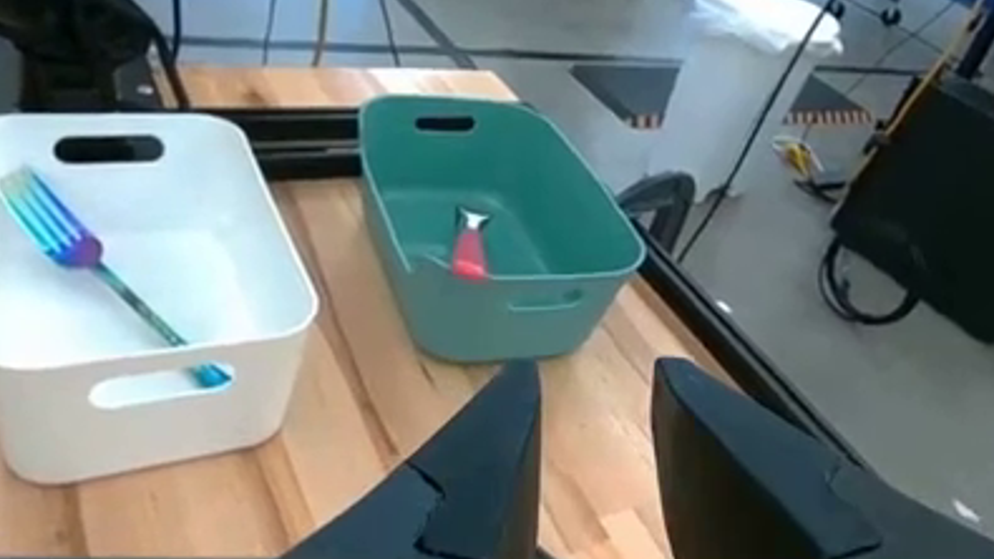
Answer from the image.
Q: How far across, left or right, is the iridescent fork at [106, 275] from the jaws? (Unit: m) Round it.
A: 0.24 m to the left
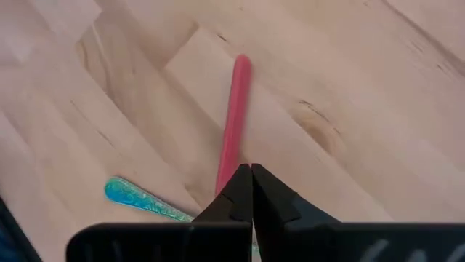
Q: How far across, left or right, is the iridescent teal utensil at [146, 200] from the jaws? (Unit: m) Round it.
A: 0.08 m to the left
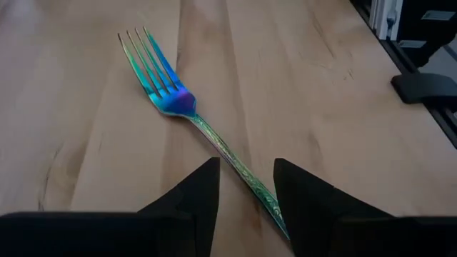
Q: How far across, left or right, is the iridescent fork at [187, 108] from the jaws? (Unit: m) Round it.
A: 0.04 m to the left
